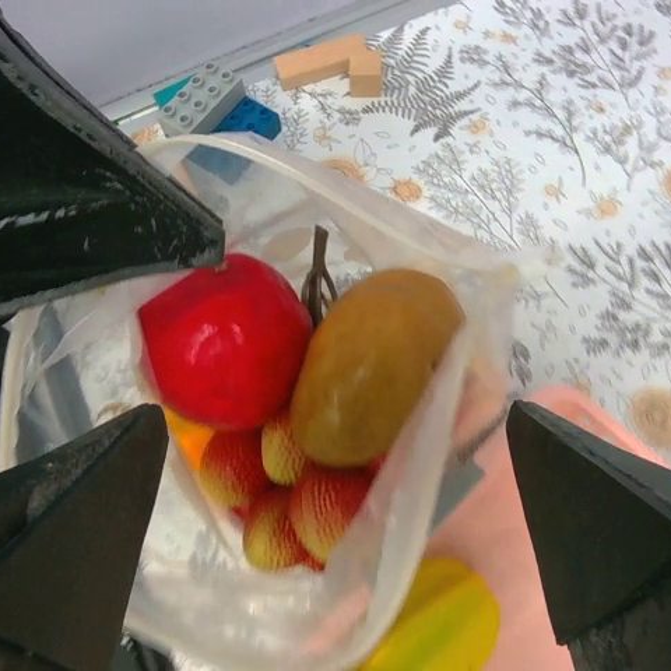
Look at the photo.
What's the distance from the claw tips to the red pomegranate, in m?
About 0.092 m
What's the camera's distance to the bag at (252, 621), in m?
About 0.220 m
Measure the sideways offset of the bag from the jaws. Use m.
Left by 0.031 m
